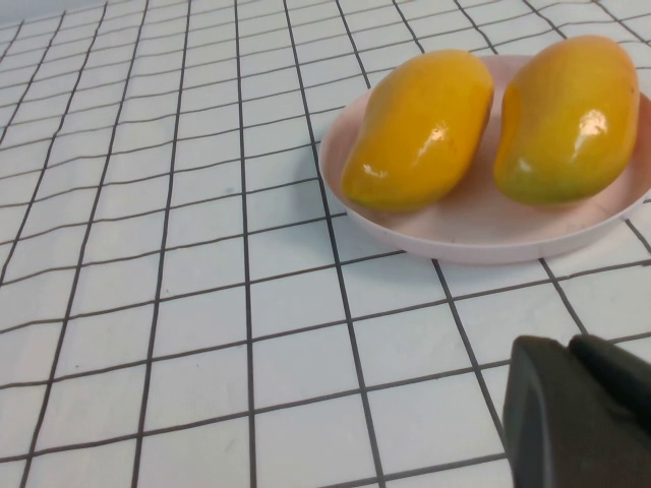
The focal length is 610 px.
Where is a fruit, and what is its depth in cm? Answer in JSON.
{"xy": [425, 117], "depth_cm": 30.2}
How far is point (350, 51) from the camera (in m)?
0.488
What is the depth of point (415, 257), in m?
0.308
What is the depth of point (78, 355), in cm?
30.1
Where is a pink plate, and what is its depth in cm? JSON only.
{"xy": [475, 226], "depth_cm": 31.6}
